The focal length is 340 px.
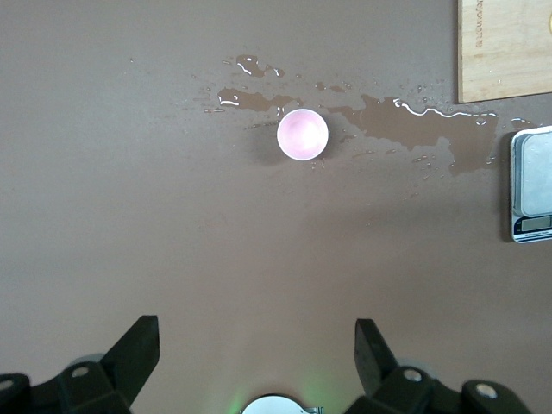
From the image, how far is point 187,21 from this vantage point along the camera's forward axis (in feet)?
1.790

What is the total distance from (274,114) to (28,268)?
1.833ft

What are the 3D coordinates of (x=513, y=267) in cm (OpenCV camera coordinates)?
(45.4, 11.0, 64.0)

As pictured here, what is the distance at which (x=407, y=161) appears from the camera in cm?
59.6

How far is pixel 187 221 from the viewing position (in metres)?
0.621

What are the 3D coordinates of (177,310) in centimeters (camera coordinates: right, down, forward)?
(-20.1, 19.7, 66.2)

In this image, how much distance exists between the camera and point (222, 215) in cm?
61.9

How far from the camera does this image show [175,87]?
1.866ft

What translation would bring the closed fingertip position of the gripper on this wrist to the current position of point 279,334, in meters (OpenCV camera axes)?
(0.011, 0.187, 0.508)

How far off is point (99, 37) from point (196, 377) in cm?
66.6

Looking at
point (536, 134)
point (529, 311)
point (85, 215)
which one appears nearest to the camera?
point (536, 134)

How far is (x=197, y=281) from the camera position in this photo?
25.51 inches

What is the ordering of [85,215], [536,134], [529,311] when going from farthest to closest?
[529,311]
[85,215]
[536,134]

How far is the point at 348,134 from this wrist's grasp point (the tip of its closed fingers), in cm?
48.4

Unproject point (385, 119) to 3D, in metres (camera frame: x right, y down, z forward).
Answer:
(0.185, -0.159, 0.580)

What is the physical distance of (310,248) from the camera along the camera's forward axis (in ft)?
2.076

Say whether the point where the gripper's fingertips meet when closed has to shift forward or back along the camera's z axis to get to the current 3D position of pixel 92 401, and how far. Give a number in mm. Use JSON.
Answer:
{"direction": "back", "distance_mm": 75}

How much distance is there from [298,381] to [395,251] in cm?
33.9

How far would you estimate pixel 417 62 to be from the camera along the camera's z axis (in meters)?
0.558

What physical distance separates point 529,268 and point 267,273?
1.659 feet

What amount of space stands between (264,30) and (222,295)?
0.483 m

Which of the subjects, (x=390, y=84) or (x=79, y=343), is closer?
(x=390, y=84)

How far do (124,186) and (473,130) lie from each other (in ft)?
2.074

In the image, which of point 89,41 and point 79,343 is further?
point 79,343

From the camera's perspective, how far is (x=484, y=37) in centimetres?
54.0

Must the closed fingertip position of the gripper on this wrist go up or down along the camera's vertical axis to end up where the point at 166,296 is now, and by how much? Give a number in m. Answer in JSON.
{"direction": "down", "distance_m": 0.106}
